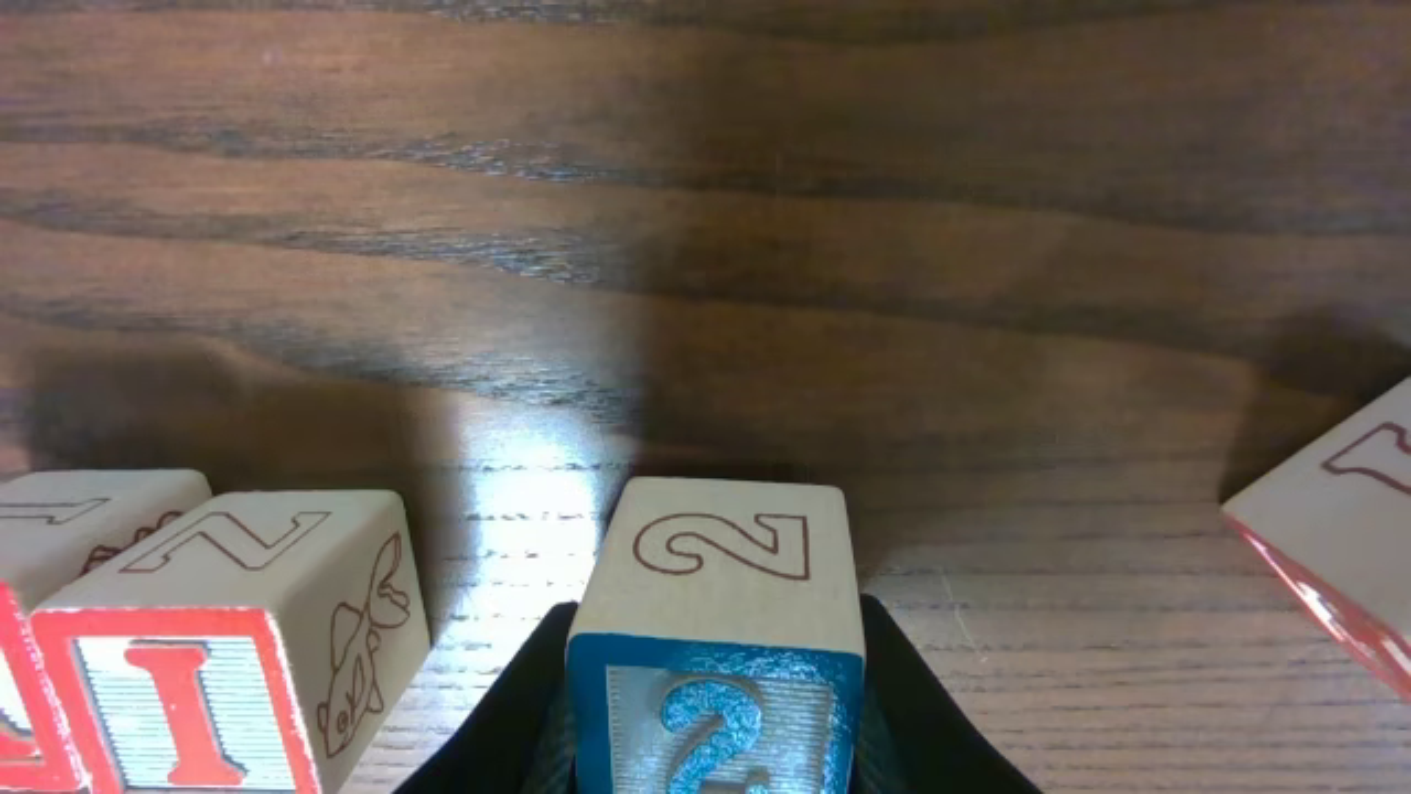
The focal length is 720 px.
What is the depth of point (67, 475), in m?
0.105
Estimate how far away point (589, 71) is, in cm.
8.6
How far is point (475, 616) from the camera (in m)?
0.110
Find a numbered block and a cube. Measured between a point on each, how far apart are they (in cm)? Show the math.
Numbered block: at (717, 625), depth ≈ 7.1 cm
Cube: at (1319, 519), depth ≈ 8.2 cm
Offset in the image plane ≈ 7.1 cm
Depth offset = 8.2 − 7.1 = 1.1 cm
Straight-line distance = √(offset in the image plane² + depth offset²) = √(7.1² + 1.1²) = 7.2 cm
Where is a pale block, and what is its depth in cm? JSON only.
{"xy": [76, 514], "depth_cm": 9.2}
